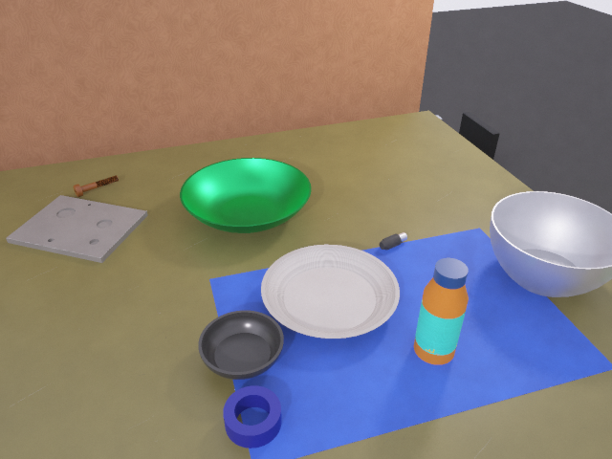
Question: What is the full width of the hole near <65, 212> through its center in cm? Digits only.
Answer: 2.6

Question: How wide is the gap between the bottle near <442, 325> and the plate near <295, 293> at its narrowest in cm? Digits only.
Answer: 3.0

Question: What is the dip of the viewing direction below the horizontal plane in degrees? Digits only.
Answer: 36

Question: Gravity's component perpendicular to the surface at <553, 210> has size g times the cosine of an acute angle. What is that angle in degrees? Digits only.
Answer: 76

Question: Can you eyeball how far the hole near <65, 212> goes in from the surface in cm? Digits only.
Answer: 0.3

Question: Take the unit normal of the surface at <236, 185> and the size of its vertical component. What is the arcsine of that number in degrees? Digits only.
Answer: 55

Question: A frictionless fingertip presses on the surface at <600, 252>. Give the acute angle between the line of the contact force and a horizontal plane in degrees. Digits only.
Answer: 29

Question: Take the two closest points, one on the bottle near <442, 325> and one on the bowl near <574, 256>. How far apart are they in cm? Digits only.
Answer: 10.1

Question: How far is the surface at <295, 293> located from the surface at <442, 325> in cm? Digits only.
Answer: 18.3

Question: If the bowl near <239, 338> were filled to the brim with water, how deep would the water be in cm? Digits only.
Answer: 1.9

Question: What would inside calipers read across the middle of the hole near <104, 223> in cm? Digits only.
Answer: 2.1

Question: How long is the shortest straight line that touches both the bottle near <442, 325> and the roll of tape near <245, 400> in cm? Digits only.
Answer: 15.6

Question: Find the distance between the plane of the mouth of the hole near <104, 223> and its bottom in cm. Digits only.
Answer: 0.3

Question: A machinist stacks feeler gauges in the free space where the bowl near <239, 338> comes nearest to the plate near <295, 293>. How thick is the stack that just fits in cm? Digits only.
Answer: 0.5

